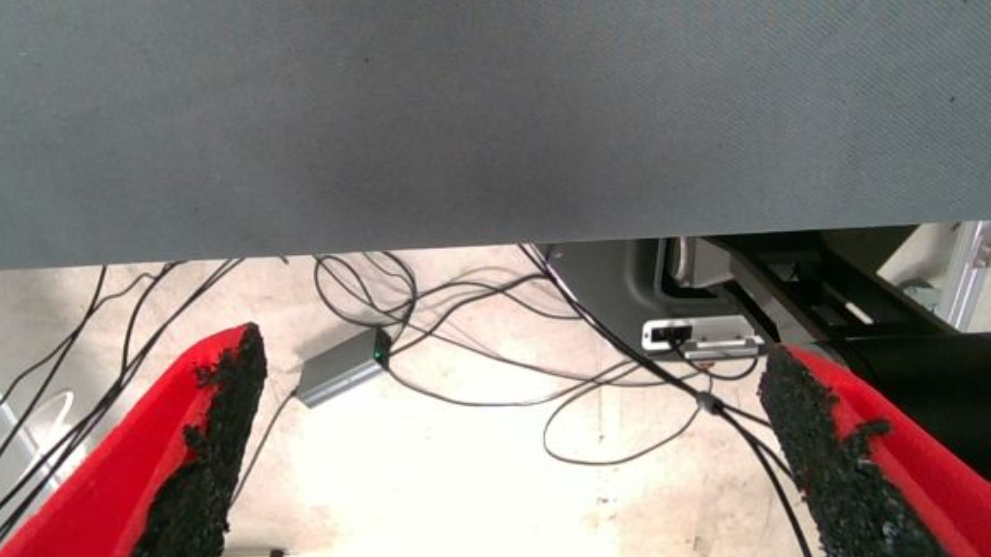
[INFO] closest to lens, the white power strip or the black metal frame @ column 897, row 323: The black metal frame.
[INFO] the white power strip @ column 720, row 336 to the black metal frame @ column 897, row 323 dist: 38.5 centimeters.
